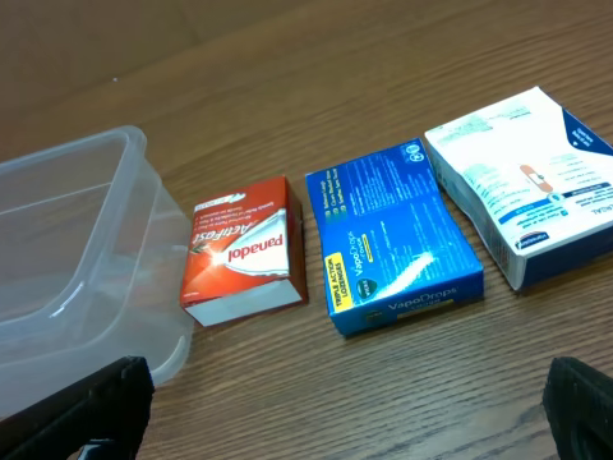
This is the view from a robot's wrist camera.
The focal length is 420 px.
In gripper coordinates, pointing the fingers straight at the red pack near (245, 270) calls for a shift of 0.058 m left and 0.054 m down.
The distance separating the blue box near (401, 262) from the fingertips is 0.128 m.
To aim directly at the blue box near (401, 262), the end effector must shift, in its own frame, down.
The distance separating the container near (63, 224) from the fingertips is 0.302 m.
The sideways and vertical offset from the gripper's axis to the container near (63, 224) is 0.211 m left and 0.054 m down.
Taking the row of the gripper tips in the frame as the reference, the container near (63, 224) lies above it.
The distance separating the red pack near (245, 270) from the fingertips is 0.162 m.
